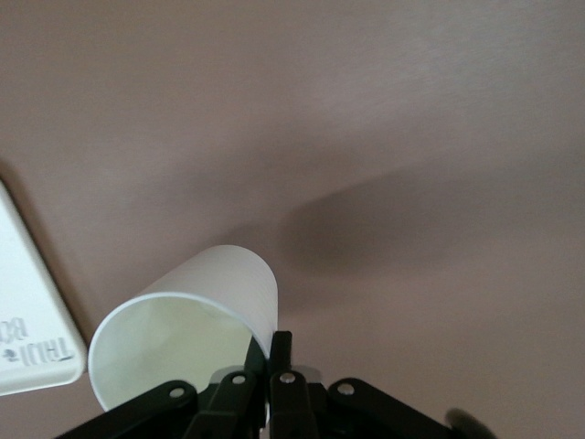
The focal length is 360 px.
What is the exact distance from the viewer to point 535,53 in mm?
210

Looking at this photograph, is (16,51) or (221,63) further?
(16,51)

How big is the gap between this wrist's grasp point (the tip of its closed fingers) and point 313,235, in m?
0.116

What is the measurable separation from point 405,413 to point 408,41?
0.689ft

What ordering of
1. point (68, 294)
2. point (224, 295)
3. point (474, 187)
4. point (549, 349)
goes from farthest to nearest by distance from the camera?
point (68, 294), point (549, 349), point (474, 187), point (224, 295)

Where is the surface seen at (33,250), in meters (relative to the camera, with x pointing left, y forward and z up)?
(0.228, 0.306, -0.025)

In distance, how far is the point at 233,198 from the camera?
0.268 m

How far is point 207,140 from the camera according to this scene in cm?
25.9

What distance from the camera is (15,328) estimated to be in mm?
339

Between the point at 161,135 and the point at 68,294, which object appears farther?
the point at 68,294

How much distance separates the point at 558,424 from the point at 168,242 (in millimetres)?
340

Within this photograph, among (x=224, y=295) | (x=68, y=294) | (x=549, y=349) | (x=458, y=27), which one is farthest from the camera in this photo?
(x=68, y=294)

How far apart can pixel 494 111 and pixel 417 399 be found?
22.8 centimetres

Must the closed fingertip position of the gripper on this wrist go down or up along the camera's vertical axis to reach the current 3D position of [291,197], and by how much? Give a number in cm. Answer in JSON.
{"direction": "up", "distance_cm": 7.7}

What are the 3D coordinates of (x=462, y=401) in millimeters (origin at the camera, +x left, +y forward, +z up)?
(-136, 283, -146)

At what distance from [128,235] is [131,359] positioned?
158mm

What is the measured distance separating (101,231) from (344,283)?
0.676ft

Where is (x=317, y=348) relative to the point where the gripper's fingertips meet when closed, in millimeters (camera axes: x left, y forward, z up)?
(-30, 128, -46)

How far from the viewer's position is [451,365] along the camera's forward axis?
27.6 centimetres

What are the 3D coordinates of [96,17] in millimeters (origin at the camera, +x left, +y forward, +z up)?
(140, 247, 143)

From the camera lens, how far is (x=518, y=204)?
23.5 centimetres

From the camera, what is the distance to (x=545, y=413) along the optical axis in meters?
0.274

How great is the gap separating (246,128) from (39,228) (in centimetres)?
20.8

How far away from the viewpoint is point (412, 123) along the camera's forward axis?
233 mm

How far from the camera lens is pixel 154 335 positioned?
0.175 meters

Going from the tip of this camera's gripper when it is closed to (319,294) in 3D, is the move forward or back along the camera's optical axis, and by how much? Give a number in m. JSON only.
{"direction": "forward", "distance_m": 0.114}

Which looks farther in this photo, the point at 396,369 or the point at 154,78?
the point at 396,369
